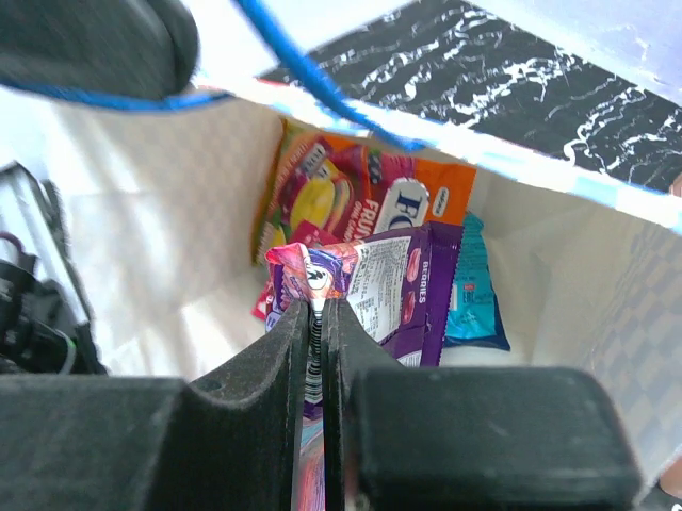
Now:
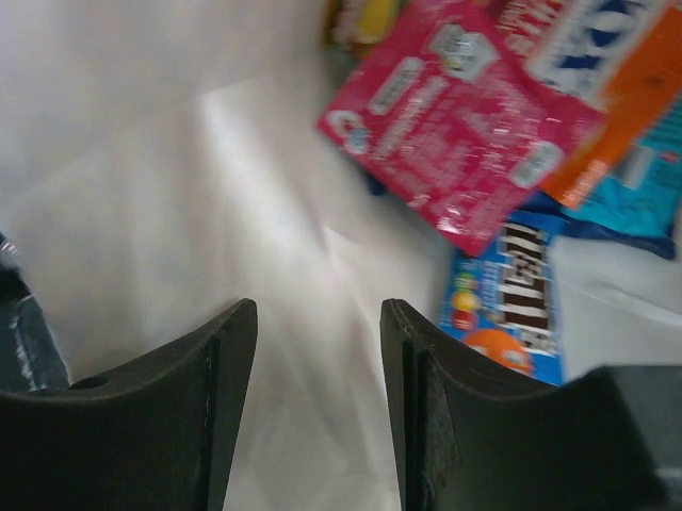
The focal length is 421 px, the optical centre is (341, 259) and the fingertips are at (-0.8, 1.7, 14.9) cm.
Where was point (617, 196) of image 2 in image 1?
[451, 317]
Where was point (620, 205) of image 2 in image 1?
[453, 324]
